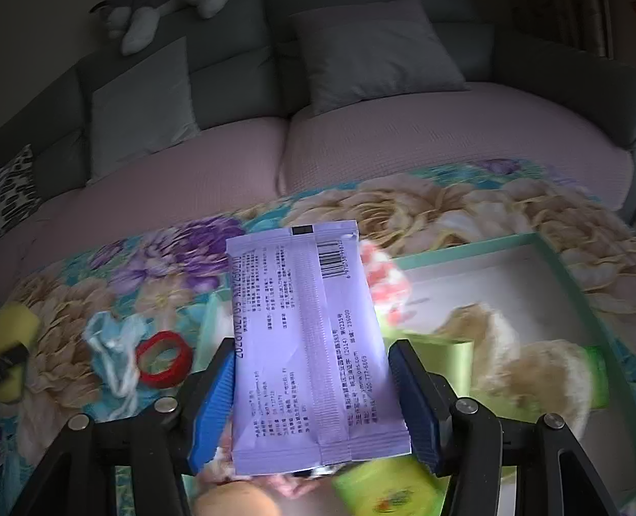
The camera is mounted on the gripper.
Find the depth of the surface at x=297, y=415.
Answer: About 97 millimetres.
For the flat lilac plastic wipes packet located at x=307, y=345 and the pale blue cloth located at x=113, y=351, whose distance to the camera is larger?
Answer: The pale blue cloth.
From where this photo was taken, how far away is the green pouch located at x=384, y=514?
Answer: About 118 millimetres.
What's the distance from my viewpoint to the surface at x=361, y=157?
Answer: About 479 millimetres.
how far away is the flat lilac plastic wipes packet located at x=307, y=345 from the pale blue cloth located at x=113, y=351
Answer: About 218 millimetres.
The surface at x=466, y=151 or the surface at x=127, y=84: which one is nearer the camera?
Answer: The surface at x=466, y=151.
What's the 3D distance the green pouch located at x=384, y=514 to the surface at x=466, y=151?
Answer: About 473 millimetres.
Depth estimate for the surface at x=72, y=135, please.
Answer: About 897 millimetres.
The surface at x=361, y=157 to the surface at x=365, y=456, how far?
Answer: About 453 millimetres.
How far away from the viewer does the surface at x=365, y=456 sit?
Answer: About 90 millimetres.
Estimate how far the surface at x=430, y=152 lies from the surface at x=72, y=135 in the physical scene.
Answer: About 1278 millimetres.
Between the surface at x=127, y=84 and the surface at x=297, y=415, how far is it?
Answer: About 1075 millimetres.
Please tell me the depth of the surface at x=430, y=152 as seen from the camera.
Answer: About 448 millimetres.
